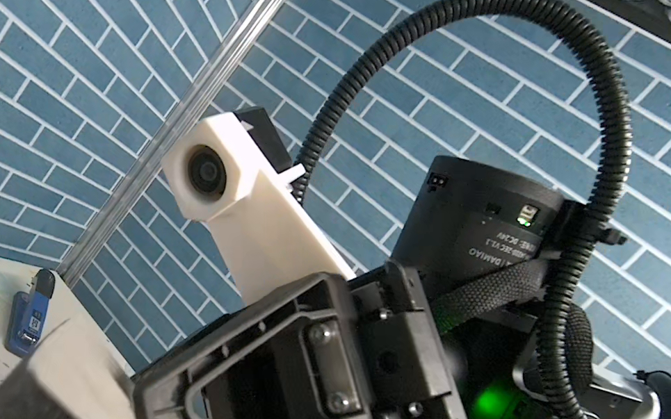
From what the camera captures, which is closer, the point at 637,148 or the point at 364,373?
the point at 364,373

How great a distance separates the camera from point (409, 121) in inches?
32.65

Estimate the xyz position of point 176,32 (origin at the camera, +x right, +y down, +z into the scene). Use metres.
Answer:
(-0.262, -0.267, 0.767)

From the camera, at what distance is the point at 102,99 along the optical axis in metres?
0.705

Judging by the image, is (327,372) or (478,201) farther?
(478,201)

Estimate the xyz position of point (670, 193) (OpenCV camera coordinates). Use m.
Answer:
(0.412, -0.007, 0.763)

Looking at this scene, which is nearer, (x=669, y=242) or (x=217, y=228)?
(x=217, y=228)

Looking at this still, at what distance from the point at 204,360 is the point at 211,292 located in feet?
2.267

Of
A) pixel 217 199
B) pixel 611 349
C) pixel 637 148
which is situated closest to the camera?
pixel 217 199

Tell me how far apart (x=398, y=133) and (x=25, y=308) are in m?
0.613

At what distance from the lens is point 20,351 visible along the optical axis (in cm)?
47.9

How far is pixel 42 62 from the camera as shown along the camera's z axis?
58.1 centimetres

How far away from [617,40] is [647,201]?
0.216 metres

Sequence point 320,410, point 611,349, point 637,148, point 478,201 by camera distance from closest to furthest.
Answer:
1. point 320,410
2. point 478,201
3. point 611,349
4. point 637,148

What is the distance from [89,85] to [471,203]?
640mm

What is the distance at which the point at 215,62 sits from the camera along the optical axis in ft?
2.866

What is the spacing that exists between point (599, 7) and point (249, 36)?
0.510 meters

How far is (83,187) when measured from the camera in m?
0.766

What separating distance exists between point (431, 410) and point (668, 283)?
699mm

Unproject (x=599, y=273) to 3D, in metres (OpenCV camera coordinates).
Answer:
(0.335, 0.090, 0.745)

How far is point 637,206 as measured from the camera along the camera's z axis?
762 mm

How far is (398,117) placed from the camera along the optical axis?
32.81 inches

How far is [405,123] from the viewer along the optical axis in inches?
32.69
